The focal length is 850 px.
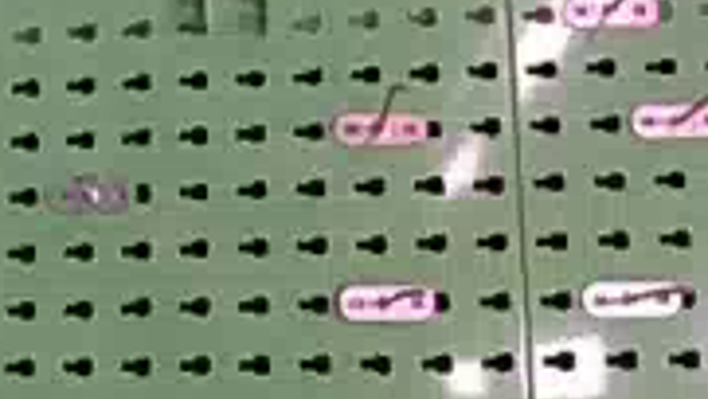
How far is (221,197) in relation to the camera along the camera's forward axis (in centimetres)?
75.5

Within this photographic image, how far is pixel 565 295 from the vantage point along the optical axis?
0.79 meters

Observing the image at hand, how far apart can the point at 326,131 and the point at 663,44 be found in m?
0.31

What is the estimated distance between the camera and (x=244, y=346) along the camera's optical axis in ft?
2.38

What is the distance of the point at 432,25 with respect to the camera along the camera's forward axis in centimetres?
82.3

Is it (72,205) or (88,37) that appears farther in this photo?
(88,37)

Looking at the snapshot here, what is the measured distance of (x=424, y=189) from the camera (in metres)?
0.81

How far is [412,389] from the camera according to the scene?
733mm

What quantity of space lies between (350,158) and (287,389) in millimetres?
213

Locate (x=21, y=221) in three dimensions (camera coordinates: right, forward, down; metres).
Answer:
(-0.301, 0.733, 0.018)

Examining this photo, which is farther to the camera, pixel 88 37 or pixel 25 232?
pixel 88 37

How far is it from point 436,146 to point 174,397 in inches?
12.65

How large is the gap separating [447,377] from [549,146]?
0.22 meters

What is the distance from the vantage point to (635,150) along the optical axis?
803 millimetres

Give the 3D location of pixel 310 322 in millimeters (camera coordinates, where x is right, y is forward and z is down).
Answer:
(-39, 737, 108)

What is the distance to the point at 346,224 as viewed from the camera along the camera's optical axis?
76.1cm

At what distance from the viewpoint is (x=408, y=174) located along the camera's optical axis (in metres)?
0.78

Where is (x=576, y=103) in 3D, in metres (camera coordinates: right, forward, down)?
(0.192, 0.807, -0.082)

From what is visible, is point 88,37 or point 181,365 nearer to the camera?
point 181,365

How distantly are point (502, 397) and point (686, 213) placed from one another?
0.745 feet

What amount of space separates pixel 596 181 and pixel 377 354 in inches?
10.17
